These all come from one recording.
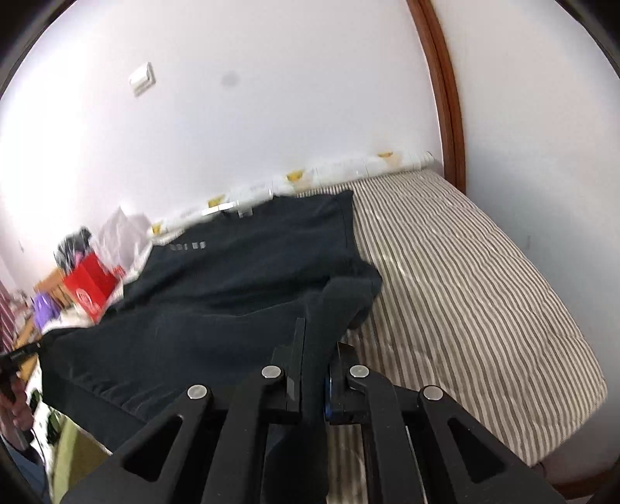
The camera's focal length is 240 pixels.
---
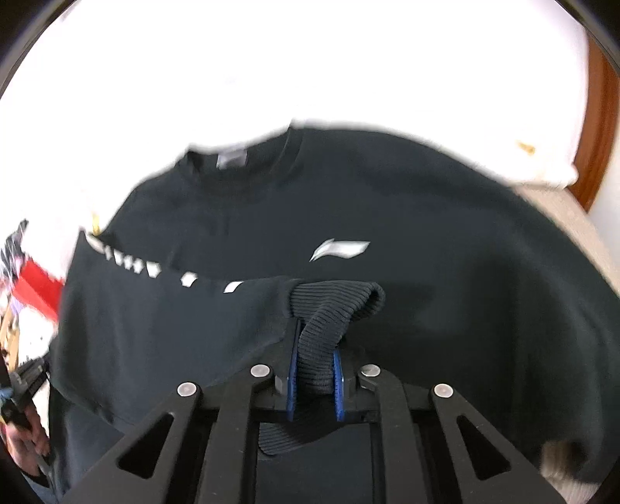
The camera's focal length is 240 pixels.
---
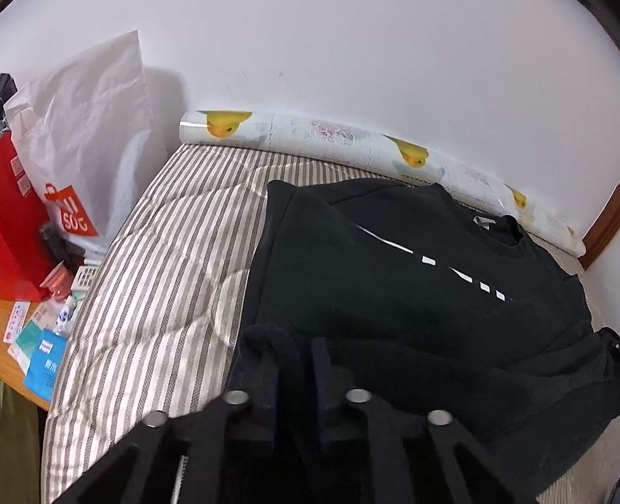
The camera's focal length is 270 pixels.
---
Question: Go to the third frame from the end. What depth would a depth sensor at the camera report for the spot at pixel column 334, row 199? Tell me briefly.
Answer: The depth is 487 millimetres.

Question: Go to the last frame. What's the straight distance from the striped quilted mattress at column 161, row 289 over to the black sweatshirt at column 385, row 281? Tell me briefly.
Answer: The distance is about 155 millimetres.

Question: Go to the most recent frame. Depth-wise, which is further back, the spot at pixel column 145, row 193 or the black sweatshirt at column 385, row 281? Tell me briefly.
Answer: Looks like the spot at pixel column 145, row 193.

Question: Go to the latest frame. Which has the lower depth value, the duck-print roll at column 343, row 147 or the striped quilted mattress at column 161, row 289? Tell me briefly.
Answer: That would be the striped quilted mattress.

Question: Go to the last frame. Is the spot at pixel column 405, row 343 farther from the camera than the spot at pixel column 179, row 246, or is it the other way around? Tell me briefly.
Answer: The more distant is the spot at pixel column 179, row 246.

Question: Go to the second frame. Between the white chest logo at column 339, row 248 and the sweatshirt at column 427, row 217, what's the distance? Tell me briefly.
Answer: Straight line: 89 millimetres.

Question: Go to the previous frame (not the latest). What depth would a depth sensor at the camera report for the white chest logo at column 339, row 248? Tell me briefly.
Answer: Estimated at 207 millimetres.

